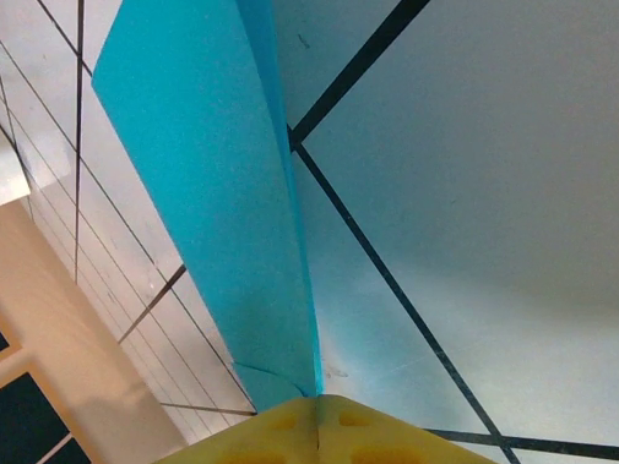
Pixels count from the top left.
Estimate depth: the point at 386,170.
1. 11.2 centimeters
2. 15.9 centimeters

1. 11.2 centimeters

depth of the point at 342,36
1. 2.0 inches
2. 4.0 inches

2. 4.0 inches

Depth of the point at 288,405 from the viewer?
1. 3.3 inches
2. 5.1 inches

1. 3.3 inches

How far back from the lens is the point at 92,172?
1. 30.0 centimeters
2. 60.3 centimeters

1. 30.0 centimeters

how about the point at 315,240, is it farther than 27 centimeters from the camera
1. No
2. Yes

1. No

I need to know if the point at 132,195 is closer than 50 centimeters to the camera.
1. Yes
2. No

1. Yes

